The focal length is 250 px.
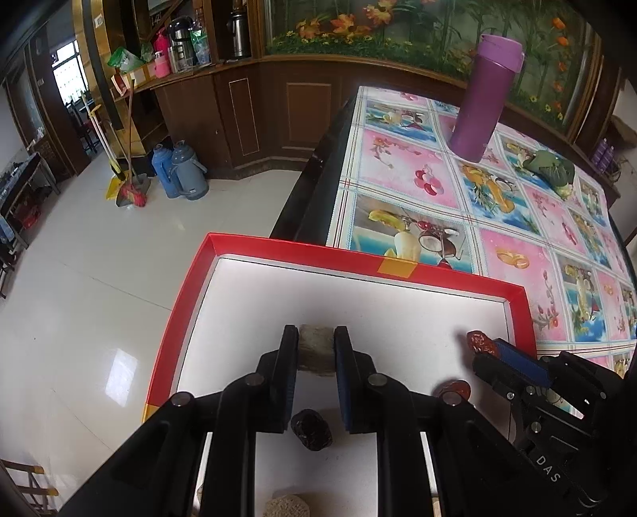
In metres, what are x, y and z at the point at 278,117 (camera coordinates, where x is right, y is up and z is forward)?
(-0.210, 0.837, 1.162)

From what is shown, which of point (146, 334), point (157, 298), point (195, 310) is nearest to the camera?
point (195, 310)

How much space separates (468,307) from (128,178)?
82.83 inches

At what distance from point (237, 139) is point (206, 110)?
0.873ft

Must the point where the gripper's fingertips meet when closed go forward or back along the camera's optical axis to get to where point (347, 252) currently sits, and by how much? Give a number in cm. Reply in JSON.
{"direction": "forward", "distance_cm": 3.0}

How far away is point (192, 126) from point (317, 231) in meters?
1.371

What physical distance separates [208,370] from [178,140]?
1.558m

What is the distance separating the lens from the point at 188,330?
0.477ft

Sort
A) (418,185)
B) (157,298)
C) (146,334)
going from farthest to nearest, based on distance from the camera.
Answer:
(157,298) → (146,334) → (418,185)

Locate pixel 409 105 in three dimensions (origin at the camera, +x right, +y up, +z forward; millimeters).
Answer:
(183, 322, 381)

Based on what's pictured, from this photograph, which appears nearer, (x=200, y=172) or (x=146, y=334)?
(x=146, y=334)

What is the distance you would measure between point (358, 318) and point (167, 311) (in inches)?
43.54

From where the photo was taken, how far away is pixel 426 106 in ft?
1.247

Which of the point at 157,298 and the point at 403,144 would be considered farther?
the point at 157,298

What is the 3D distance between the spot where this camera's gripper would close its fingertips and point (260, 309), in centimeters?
5.0

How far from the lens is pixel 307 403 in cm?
13.3

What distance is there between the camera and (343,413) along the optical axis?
73mm

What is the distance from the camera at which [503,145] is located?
341mm

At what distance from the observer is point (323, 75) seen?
2.959 feet

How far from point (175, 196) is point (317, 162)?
1.432 m

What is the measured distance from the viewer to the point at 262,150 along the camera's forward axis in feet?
4.407

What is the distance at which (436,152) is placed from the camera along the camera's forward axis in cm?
30.8

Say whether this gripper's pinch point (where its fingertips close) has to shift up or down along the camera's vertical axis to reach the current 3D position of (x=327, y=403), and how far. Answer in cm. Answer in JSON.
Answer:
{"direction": "down", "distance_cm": 4.7}

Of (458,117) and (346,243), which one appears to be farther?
(458,117)

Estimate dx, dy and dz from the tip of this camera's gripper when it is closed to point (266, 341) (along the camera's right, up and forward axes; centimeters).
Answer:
(-3.2, -1.2, 2.1)

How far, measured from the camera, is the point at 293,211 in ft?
0.792

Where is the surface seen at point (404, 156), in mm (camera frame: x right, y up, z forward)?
(118, 149, 287)
